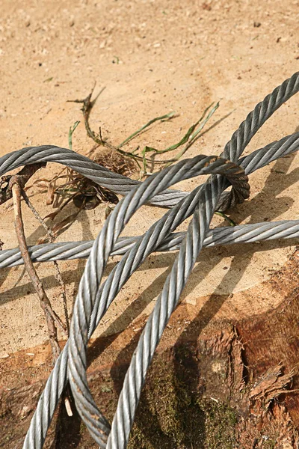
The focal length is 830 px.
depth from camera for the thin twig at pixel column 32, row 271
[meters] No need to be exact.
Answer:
~0.75m.
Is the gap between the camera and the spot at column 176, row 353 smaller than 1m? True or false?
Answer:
True.
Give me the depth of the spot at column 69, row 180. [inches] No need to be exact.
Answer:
~36in.
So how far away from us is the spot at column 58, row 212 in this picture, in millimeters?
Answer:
~888mm.
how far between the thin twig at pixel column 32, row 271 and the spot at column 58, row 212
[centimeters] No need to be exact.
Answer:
~15cm.
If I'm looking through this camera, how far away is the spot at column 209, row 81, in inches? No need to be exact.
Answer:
~42in.
